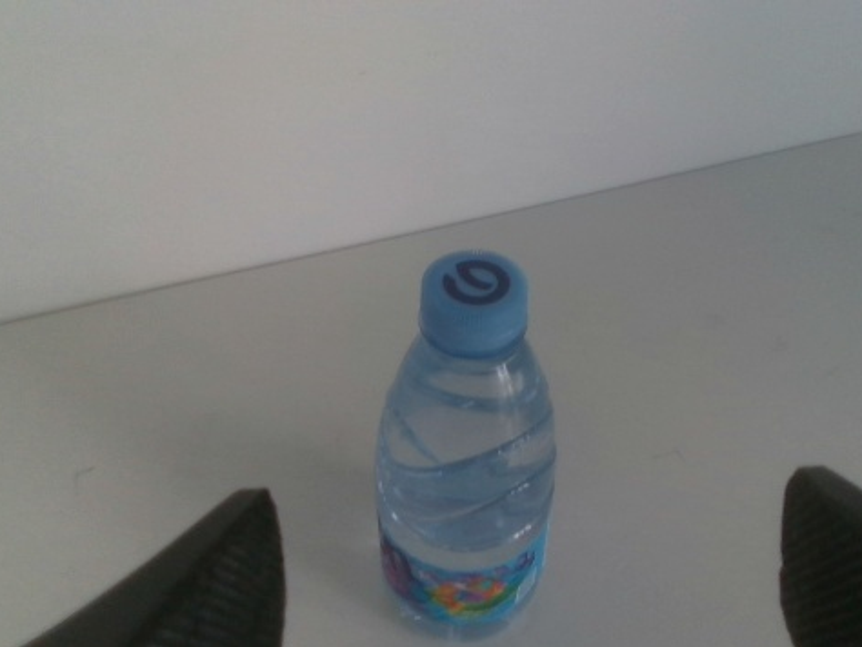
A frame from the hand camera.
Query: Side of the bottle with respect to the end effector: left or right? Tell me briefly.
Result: Easy: left.
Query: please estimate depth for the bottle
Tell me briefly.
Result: Its depth is about 260 mm.
